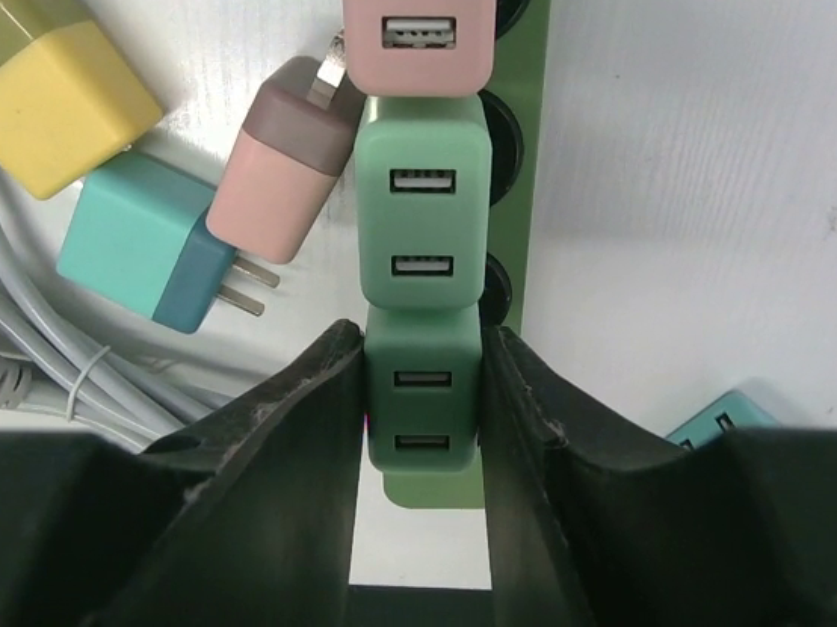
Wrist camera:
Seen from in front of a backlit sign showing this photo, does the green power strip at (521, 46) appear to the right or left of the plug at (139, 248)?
right
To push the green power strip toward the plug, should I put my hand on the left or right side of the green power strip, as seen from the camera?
right
